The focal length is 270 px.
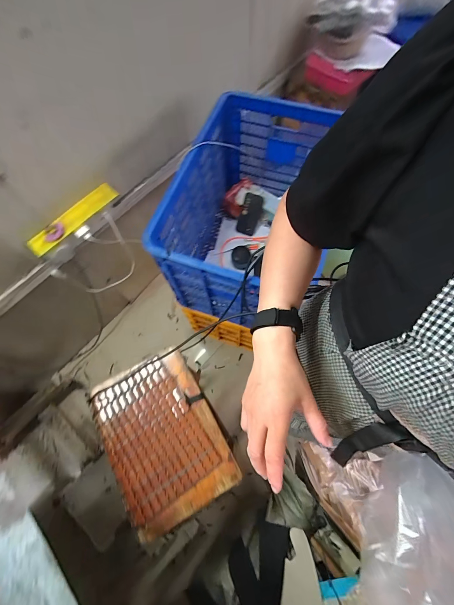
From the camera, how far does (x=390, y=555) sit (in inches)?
9.25

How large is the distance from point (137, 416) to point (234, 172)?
0.90 metres

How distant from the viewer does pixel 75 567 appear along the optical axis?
869mm

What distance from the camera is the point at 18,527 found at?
398 mm

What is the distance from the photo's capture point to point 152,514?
554 millimetres

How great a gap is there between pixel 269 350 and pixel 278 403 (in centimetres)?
6.0

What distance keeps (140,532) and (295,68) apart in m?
1.65

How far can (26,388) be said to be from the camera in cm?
111.9

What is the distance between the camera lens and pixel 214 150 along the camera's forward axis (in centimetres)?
80.5

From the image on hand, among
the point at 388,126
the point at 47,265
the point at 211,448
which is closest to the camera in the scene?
the point at 388,126

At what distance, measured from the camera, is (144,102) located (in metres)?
1.28

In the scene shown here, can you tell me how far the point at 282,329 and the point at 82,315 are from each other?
1.11 m

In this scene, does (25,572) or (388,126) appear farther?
(25,572)

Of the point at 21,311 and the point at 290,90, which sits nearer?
the point at 21,311

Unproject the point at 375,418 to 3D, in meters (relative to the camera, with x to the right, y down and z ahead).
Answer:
(0.172, 0.134, 0.309)

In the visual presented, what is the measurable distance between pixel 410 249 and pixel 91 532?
1.28 m

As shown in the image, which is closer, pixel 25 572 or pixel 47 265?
pixel 25 572

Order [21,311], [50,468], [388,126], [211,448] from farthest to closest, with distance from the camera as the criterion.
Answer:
[50,468]
[21,311]
[211,448]
[388,126]

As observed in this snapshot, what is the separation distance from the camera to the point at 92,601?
32.81 inches

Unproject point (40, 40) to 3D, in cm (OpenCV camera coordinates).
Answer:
(-35.8, -50.3, 51.3)

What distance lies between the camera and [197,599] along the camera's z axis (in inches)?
30.45

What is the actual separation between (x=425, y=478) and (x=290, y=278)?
240 millimetres

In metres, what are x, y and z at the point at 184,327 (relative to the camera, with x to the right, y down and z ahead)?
(-0.209, 0.121, 1.309)
